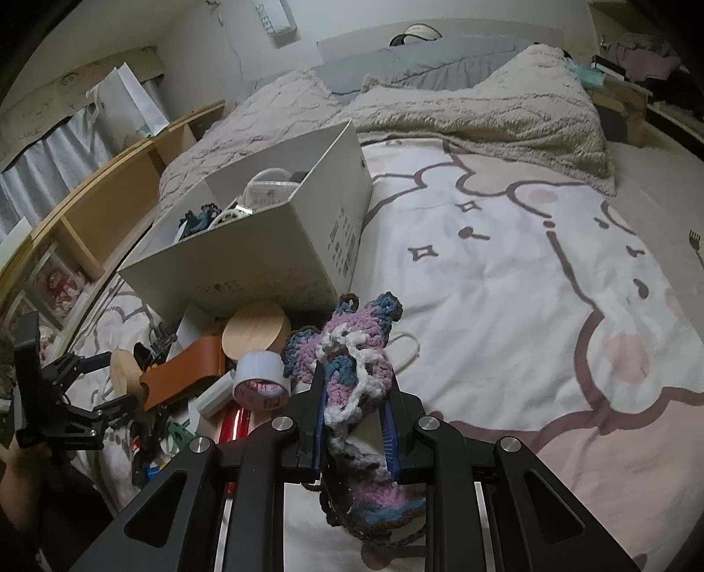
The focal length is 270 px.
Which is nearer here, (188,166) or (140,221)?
(188,166)

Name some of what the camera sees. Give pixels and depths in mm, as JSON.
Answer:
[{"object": "fluffy beige blanket", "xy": [462, 110], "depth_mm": 376}]

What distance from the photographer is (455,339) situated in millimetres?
188

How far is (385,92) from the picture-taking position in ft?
1.949

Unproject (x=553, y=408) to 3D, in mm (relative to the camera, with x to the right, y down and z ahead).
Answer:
(125, 66, 127)

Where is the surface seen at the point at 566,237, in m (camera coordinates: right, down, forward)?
(0.218, -0.068, 0.212)

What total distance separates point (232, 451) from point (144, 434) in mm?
210

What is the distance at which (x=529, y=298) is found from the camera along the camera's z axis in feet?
0.610

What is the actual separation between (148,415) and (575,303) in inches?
15.34

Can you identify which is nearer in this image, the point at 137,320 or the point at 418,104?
the point at 137,320

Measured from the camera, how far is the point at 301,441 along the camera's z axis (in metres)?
0.074

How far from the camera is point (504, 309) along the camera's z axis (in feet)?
0.622

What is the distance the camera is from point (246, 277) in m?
0.230

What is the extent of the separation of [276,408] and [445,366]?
13.1cm

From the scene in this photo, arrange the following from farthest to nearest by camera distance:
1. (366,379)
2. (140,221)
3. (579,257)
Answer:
(140,221)
(579,257)
(366,379)

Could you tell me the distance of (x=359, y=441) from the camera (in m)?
0.090

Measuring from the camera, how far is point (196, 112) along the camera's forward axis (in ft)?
2.790

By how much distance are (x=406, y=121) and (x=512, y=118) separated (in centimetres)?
20.3
